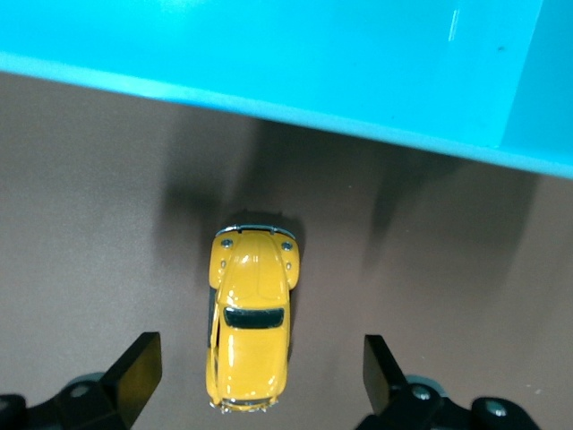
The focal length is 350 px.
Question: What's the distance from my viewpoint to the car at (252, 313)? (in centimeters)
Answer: 18.0 cm

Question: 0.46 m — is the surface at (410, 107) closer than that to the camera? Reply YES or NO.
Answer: YES

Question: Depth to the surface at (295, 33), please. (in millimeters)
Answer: 181 mm

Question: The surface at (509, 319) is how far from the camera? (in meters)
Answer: 0.242 m

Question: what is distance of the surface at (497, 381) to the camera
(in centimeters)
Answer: 25.3 cm

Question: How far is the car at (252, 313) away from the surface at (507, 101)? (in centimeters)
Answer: 19.4 cm

